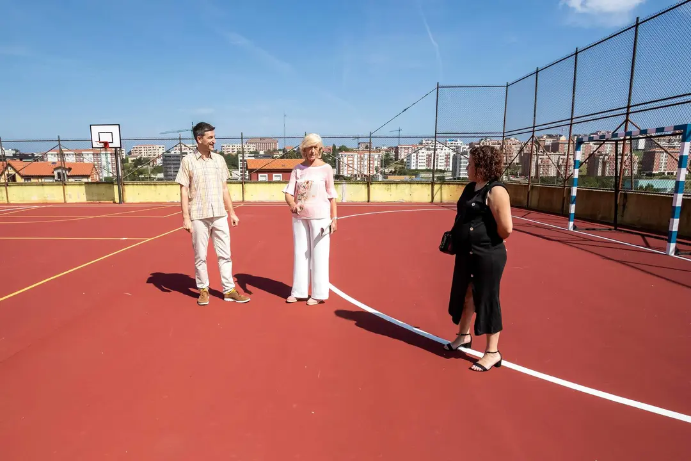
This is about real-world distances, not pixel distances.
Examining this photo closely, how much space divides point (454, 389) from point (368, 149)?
56.4 feet

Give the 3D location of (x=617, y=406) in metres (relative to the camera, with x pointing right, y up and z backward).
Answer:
(1.87, -1.21, -2.74)

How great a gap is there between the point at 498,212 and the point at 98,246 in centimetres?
803

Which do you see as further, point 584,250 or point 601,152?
point 601,152

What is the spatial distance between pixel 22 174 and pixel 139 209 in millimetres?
11076

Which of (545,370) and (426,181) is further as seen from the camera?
(426,181)

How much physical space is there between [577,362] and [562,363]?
0.46 ft

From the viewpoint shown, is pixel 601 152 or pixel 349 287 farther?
pixel 601 152

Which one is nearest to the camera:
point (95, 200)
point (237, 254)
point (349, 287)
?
point (349, 287)

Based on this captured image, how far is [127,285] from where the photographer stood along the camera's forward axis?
5398mm

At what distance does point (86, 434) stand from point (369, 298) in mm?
3159

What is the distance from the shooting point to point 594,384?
119 inches

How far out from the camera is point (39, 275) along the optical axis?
591 centimetres

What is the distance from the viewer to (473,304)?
3.35 metres

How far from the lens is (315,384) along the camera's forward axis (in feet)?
9.80

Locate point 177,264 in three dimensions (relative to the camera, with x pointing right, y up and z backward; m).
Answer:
(-2.77, -0.56, -6.59)

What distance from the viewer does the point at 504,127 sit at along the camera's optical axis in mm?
17812

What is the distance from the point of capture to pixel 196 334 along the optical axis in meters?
3.85

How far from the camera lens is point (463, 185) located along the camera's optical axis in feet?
63.0

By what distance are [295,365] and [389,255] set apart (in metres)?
4.29

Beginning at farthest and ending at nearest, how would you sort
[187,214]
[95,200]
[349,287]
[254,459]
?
[95,200] > [349,287] > [187,214] > [254,459]

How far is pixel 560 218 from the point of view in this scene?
42.1 ft

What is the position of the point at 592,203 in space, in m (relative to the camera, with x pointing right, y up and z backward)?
(7.62, 0.84, -12.35)
